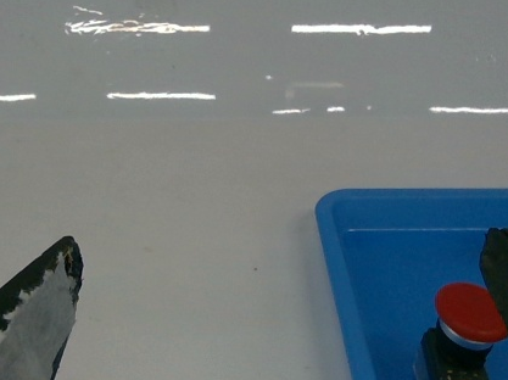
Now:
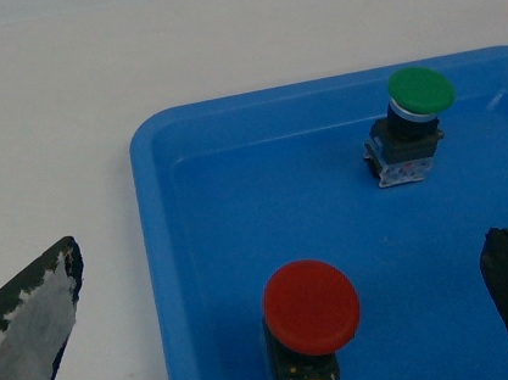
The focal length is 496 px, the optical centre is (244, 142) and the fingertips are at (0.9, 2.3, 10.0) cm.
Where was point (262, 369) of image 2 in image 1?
out of view
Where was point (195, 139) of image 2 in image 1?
[363, 216]
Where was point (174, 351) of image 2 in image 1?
[356, 359]
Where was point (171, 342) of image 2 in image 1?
[353, 353]
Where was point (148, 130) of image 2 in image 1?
[328, 201]
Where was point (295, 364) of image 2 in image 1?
[451, 368]
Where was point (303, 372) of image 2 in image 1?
[459, 374]
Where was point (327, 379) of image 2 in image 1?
out of view
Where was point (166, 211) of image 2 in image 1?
[345, 255]
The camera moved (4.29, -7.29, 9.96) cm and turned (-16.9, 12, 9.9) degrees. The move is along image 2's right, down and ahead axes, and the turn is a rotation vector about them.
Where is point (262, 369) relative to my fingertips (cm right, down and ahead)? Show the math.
Match in image 1: out of view, so can't triangulate
Depth ≈ 24.4 cm
Right of the camera = (x - centre x) · depth / focal length = (262 - 244) · 24.4 / 496 = 0.9 cm
Down from the camera = (y - centre y) · depth / focal length = (369 - 142) · 24.4 / 496 = 11.2 cm
Offset = (right, down, depth) - fingertips = (0.9, 11.2, 24.4) - (0.9, 2.3, 10.0) = (0.0, 8.9, 14.4) cm
Between the fingers? no
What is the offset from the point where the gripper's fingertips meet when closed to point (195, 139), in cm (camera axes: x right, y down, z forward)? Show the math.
Match in image 1: (363, 216)
Lens distortion: small
Corrected for the turn = (363, 216) rotated by (16.9, -12, -9.9) degrees = (255, 57)
Parallax in y = 57 - 139 = -82 px
Pixels from centre = 57 - 142 = -85 px
Depth = (focal length · move down - pixels from centre · move ahead) / parallax = (496 · (-7.29) - (-85) · 9.96) / (-82) = (-3615.84 - (-846.6)) / (-82) = -2769.24 / (-82) = 33.8 cm
Right of the camera = (x - centre x) · depth / focal length = (195 - 244) · 33.8 / 496 = -3.3 cm
Down from the camera = (y - centre y) · depth / focal length = (139 - 142) · 33.8 / 496 = -0.2 cm
Offset = (right, down, depth) - fingertips = (-3.3, -0.2, 33.8) - (0.9, 2.3, 10.0) = (-4.2, -2.5, 23.8) cm
Between the fingers? no
